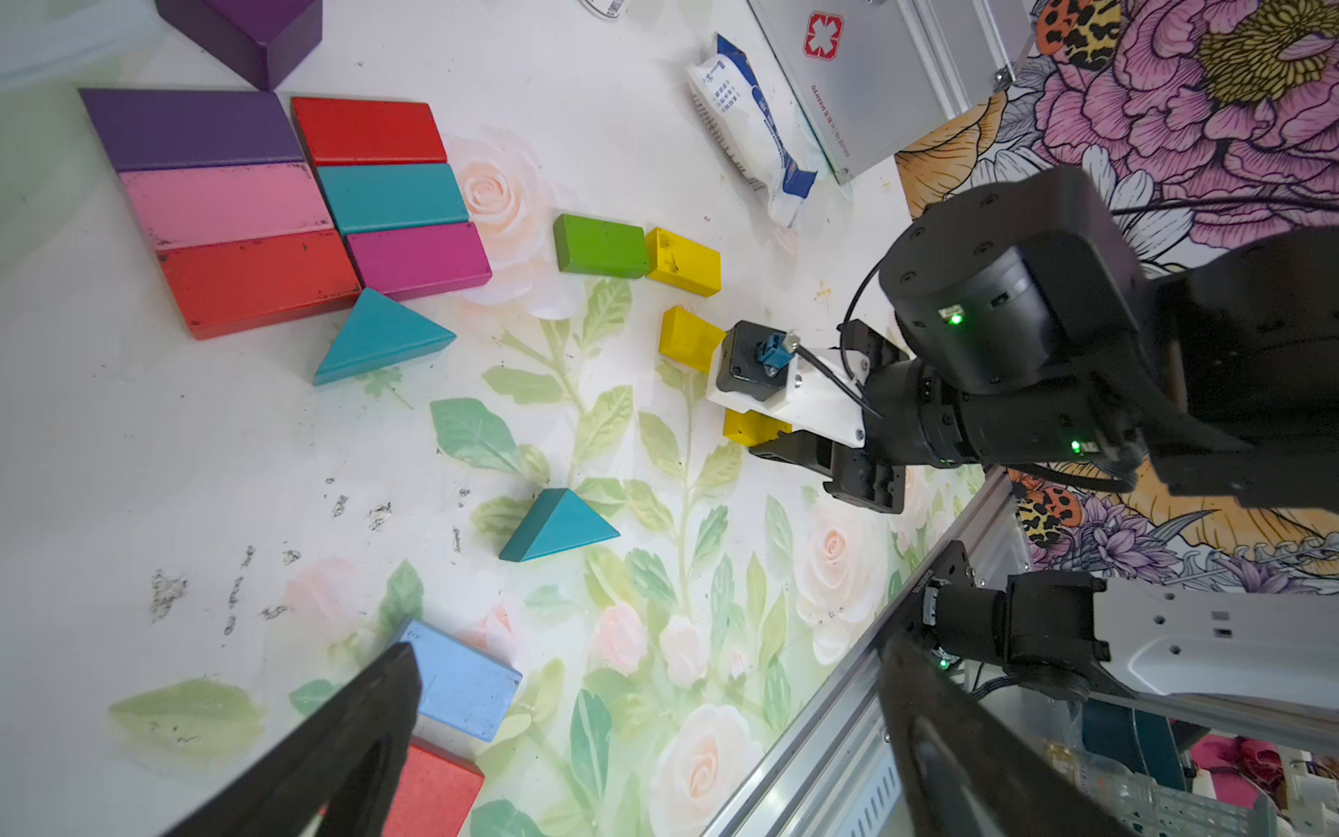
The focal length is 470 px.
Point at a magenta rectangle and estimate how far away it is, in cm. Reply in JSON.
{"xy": [420, 257], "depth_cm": 23.0}
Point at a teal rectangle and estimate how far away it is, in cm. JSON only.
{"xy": [391, 196], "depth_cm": 22.6}
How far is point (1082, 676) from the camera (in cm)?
37.2
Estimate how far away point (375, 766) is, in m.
0.083
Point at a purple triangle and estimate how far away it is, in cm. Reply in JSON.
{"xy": [246, 32], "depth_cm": 19.1}
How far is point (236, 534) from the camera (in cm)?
18.5
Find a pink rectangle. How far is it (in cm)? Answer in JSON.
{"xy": [225, 203], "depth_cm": 18.8}
